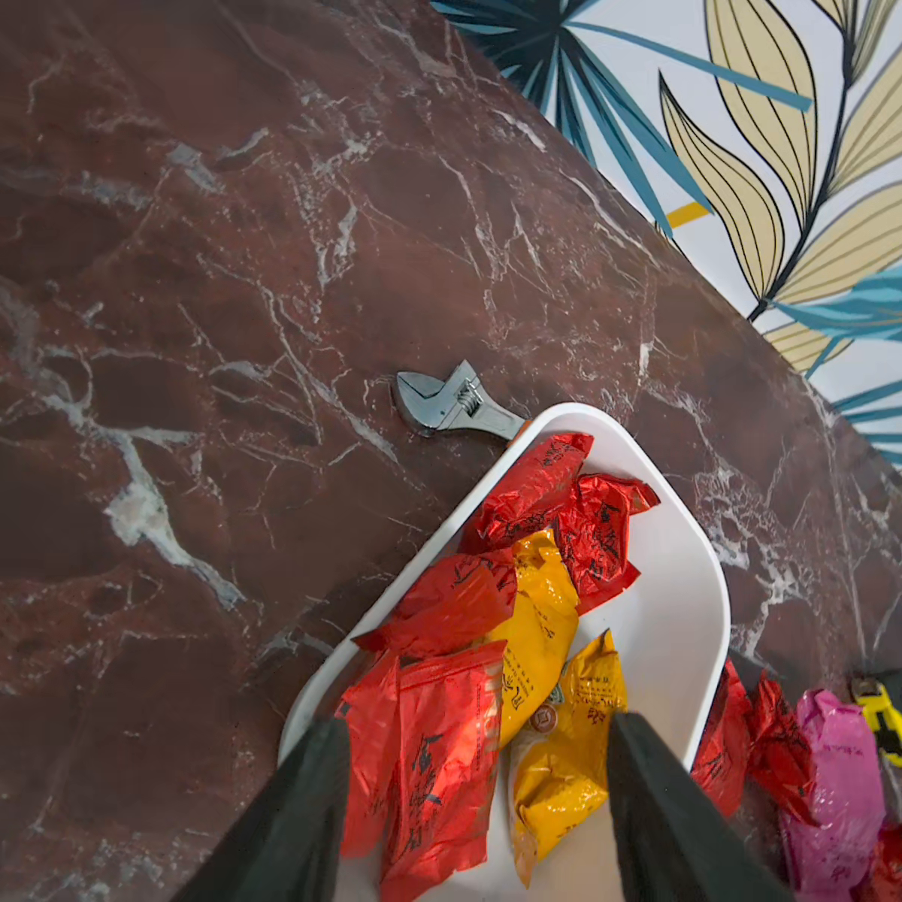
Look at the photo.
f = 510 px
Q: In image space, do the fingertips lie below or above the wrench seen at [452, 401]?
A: below
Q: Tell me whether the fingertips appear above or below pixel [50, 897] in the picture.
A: above
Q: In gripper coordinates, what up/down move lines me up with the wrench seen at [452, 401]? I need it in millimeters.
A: 24 mm down
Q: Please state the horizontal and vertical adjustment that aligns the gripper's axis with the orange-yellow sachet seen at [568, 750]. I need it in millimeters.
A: 43 mm to the right and 138 mm down
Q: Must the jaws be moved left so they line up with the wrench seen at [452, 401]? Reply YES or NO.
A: YES
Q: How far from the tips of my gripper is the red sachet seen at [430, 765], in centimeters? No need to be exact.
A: ~14 cm
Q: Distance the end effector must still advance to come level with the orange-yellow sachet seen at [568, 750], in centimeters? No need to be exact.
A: ~9 cm
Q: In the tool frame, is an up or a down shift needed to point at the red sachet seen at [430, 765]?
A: down
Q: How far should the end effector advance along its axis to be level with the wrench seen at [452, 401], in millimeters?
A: ~220 mm
